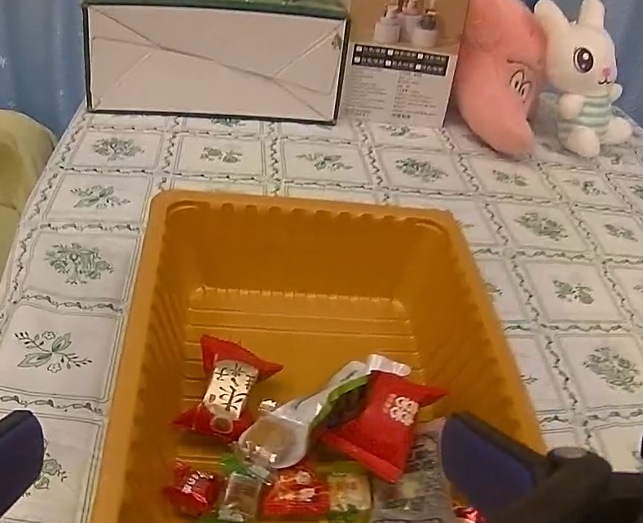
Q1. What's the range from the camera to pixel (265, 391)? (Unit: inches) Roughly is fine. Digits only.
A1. 15

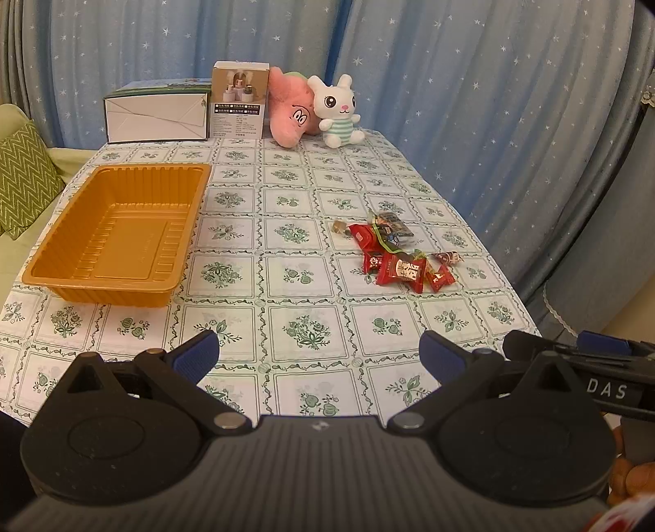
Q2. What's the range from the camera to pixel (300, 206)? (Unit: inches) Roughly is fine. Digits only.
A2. 21

